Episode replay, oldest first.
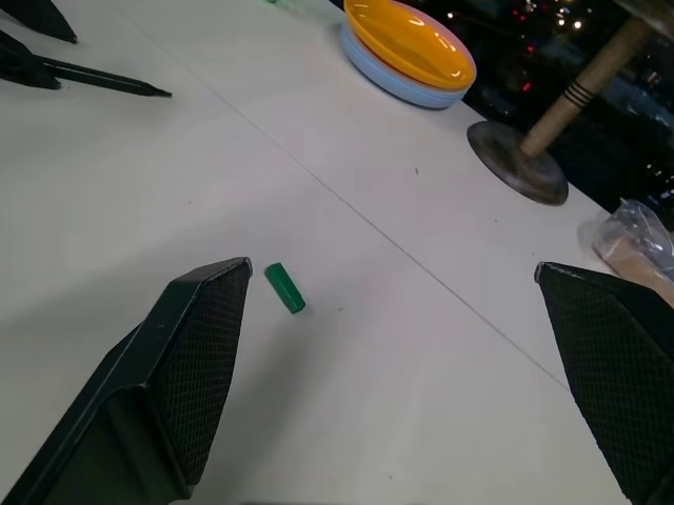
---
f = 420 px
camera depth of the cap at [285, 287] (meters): 0.26
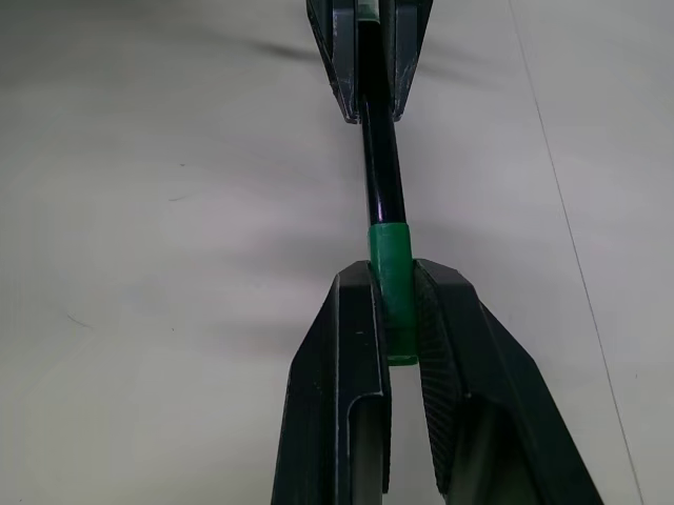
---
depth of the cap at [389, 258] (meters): 0.10
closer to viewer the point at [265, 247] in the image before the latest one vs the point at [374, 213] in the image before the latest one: point at [265, 247] in the image before the latest one
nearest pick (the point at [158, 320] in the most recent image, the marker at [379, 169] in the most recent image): marker at [379, 169] in the most recent image
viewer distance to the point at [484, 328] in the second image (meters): 0.07
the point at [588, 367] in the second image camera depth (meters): 0.24
